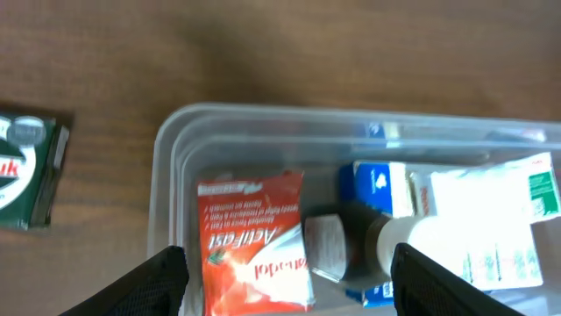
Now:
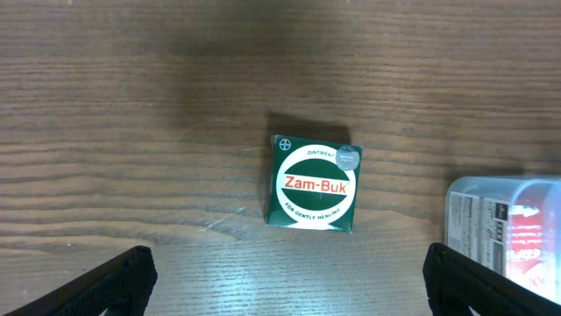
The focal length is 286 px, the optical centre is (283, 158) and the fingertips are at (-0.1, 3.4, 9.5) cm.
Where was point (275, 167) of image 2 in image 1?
out of view
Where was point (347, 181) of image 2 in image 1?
[22, 160]
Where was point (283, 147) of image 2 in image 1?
out of view
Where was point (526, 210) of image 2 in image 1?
[248, 187]
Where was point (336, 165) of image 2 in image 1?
[6, 141]
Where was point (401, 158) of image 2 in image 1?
[138, 146]
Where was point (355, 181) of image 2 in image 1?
[35, 161]
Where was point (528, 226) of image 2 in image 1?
[247, 206]
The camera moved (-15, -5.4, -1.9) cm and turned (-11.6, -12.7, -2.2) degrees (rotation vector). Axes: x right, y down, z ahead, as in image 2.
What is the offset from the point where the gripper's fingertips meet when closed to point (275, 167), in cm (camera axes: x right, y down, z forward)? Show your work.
Same point in image 1: out of view, so can't triangulate
Estimated depth ~ 19.4 cm
Right of the camera = (x - centre x) * depth / focal length = (275 - 283) * 19.4 / 286 = -0.5 cm
Down from the camera = (y - centre y) * depth / focal length = (167 - 158) * 19.4 / 286 = 0.6 cm
Offset = (right, down, depth) - fingertips = (-0.5, 0.6, 19.4) - (-0.1, 3.4, 9.5) = (-0.4, -2.8, 9.9) cm
Between the fingers? no
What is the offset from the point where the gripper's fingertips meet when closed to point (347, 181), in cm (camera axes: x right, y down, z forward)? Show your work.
Same point in image 1: (22, 160)
Lens distortion: small
With the camera's turn undone = (22, 160) rotated by (11.6, 12.7, 2.2) degrees = (117, 98)
Parallax in x = 117 - 347 = -230 px
Pixels from centre = 117 - 283 = -166 px
Depth = (focal length * move right - pixels from centre * move ahead) / parallax = (286 * (-15) - (-166) * (-1.9)) / (-230) = (-4290 - 315.4) / (-230) = -4605.4 / (-230) = 20.0 cm
Right of the camera = (x - centre x) * depth / focal length = (347 - 283) * 20.0 / 286 = 4.5 cm
Down from the camera = (y - centre y) * depth / focal length = (181 - 158) * 20.0 / 286 = 1.6 cm
Offset = (right, down, depth) - fingertips = (4.5, 1.6, 20.0) - (-0.1, 3.4, 9.5) = (4.6, -1.8, 10.5) cm
Between the fingers? no
